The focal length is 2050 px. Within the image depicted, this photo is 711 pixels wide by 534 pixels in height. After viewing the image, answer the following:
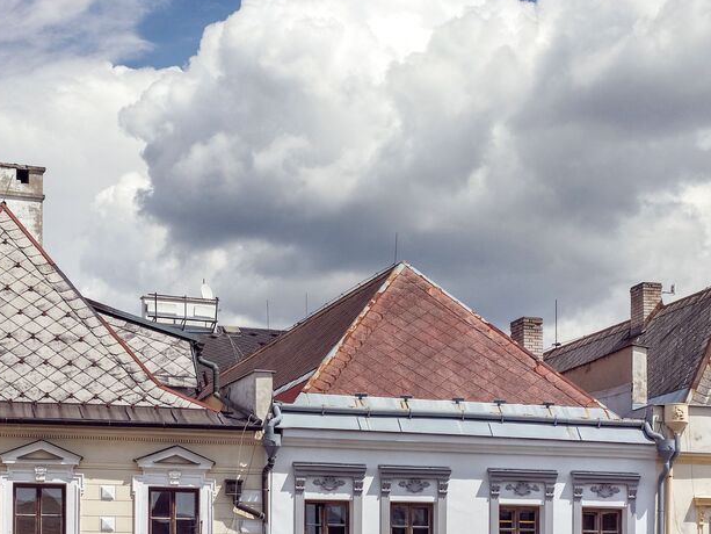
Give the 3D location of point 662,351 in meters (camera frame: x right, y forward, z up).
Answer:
(6.98, 46.33, -1.91)

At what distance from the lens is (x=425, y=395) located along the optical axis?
1565 inches

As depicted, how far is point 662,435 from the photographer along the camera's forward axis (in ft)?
131

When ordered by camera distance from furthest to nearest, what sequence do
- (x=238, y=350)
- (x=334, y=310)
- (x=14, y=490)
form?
(x=238, y=350)
(x=334, y=310)
(x=14, y=490)

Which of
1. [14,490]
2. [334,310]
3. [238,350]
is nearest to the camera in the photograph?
[14,490]

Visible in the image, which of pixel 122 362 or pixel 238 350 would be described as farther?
pixel 238 350

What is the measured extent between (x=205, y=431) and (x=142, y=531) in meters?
2.14

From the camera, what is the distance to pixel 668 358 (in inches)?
1789

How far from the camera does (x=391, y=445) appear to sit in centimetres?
3838

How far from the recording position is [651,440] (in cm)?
3975

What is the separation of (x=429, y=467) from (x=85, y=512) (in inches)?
259

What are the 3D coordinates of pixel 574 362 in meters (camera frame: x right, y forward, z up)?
(5.52, 51.41, -2.41)

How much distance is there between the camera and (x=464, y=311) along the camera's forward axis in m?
42.6

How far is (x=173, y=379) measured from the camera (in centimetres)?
3971

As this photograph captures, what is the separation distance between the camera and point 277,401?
38.8 meters

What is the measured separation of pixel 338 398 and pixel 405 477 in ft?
6.50

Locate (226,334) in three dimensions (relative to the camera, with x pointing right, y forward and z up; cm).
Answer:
(-396, 6300, -209)

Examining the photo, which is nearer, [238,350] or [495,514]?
[495,514]

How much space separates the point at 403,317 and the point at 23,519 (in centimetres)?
942

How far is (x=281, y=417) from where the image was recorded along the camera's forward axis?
124 feet

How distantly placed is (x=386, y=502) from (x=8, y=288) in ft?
27.0

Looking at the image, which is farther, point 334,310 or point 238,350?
point 238,350

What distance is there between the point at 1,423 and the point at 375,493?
23.4 ft
